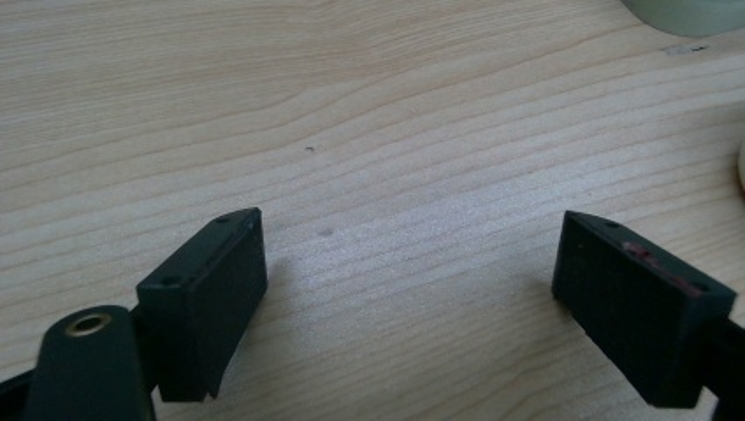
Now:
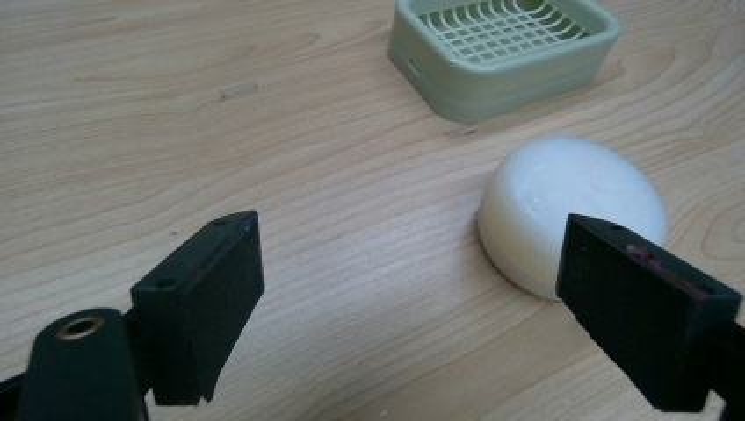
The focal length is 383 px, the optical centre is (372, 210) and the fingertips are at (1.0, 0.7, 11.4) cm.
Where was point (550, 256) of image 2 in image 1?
out of view
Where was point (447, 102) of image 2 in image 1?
[662, 8]
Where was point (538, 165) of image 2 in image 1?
out of view
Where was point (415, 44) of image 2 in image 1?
out of view
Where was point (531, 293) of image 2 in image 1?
out of view
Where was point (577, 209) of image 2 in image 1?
out of view
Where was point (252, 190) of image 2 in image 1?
[406, 103]
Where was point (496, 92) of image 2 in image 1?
out of view
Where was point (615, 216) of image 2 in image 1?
out of view
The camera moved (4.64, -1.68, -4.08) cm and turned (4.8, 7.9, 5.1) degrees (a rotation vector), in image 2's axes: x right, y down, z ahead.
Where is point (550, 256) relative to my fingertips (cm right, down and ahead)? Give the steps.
Match in image 1: out of view, so can't triangulate
Estimated depth ≈ 13.5 cm
Right of the camera = (x - centre x) × depth / focal length = (550 - 372) × 13.5 / 383 = 6.3 cm
Down from the camera = (y - centre y) × depth / focal length = (256 - 210) × 13.5 / 383 = 1.6 cm
From the fingertips = (right, down, depth) - fingertips = (6.3, 1.6, 13.5) - (1.0, 0.7, 11.4) = (5.3, 0.9, 2.1) cm
Between the fingers? no
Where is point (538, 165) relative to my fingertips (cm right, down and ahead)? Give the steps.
Match in image 1: out of view, so can't triangulate
Estimated depth ≈ 14.8 cm
Right of the camera = (x - centre x) × depth / focal length = (538 - 372) × 14.8 / 383 = 6.4 cm
Down from the camera = (y - centre y) × depth / focal length = (165 - 210) × 14.8 / 383 = -1.7 cm
From the fingertips = (right, down, depth) - fingertips = (6.4, -1.7, 14.8) - (1.0, 0.7, 11.4) = (5.4, -2.4, 3.4) cm
Between the fingers? no
